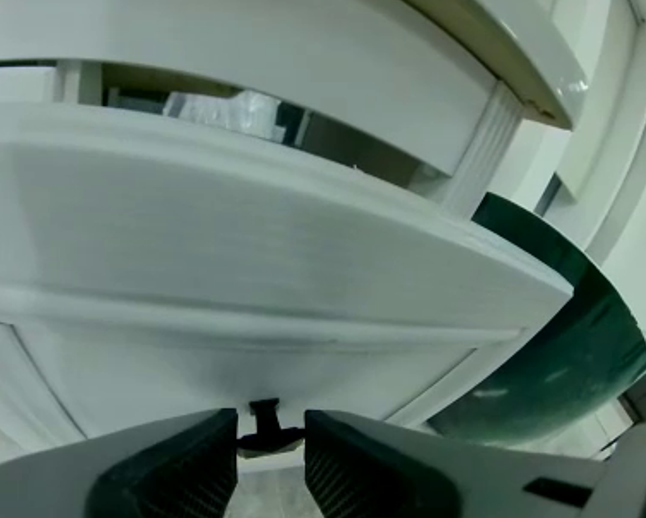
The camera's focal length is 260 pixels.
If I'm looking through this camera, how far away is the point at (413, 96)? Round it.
0.17 m
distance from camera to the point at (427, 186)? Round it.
0.23 m
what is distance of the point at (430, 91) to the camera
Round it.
0.17 m
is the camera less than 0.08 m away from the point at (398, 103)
no
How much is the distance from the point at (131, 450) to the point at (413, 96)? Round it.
0.23 m
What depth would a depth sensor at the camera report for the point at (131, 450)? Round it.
0.05 m
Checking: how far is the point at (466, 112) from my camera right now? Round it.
0.19 m
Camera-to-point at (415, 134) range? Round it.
0.19 m
